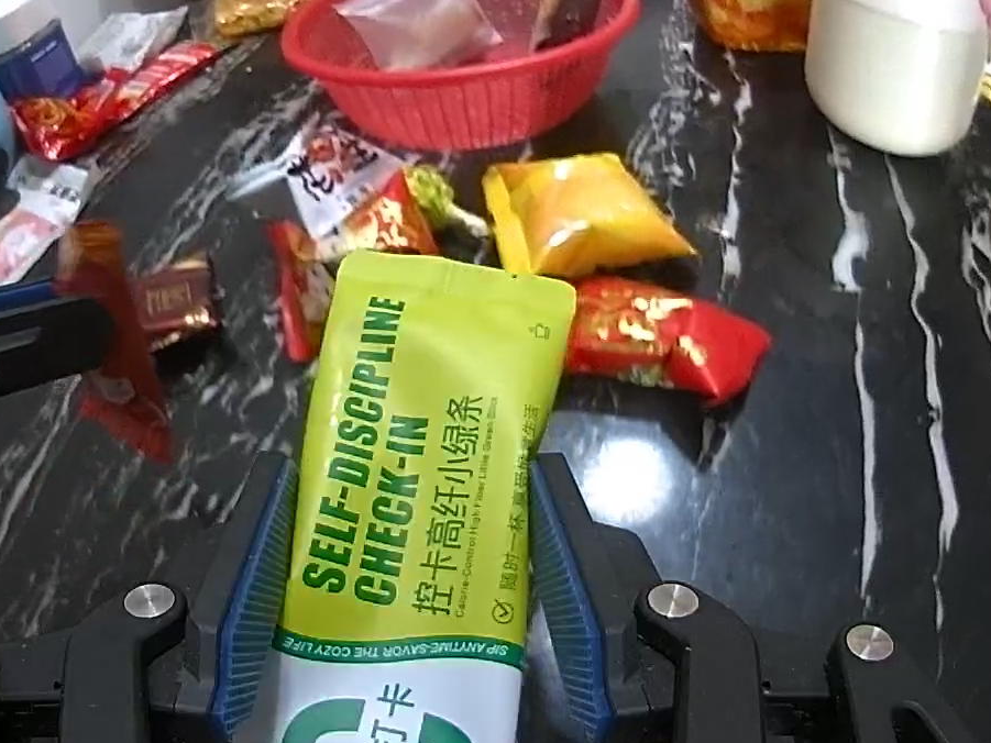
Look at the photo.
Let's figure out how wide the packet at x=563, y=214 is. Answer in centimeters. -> 6.0 centimeters
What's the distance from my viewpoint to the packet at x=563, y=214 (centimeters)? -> 23.0 centimeters
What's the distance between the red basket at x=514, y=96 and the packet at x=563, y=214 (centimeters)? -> 7.5 centimeters
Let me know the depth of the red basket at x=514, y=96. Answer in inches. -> 10.9 inches
